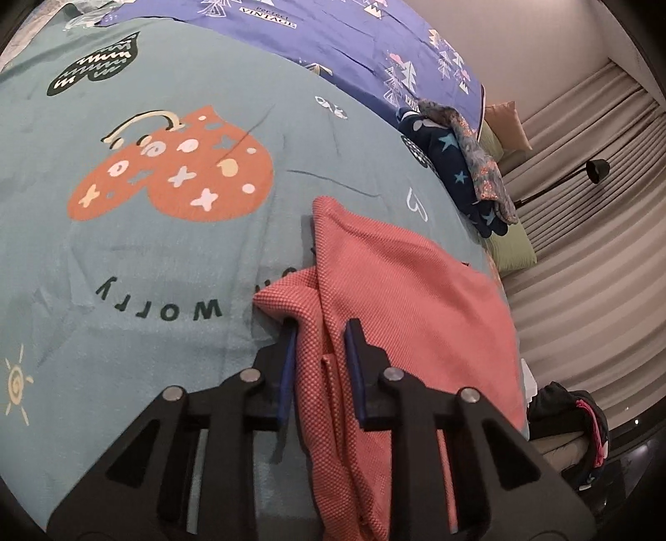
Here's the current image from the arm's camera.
Depth to the point at (x=182, y=355), please. Measure in cm. Answer: 9.5 cm.
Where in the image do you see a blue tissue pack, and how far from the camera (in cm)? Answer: No blue tissue pack in this image.
Is the teal bedspread at (x=159, y=266) in front of the point at (x=440, y=93), as seen from the camera? Answer: Yep.
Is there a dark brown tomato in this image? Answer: Nope.
At which pixel can you see the dark star-printed cloth, and how far away, in cm? Answer: (x=453, y=166), 41.7 cm
